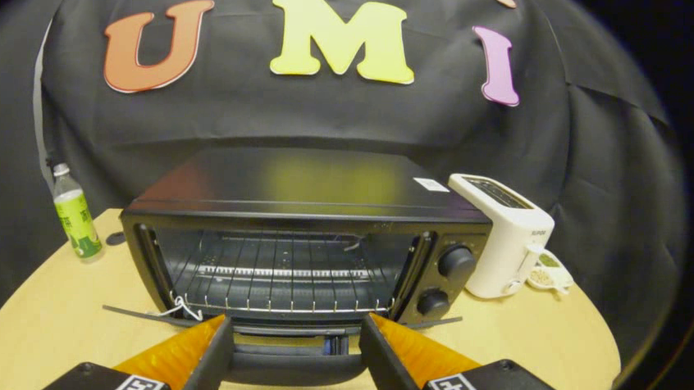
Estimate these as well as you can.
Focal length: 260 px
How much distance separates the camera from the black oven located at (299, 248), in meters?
0.38 m
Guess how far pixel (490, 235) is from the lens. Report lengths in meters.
0.34 m
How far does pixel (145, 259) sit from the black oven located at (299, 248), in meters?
0.23 m
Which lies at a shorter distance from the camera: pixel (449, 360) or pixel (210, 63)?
pixel (449, 360)
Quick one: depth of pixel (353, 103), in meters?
0.57 m
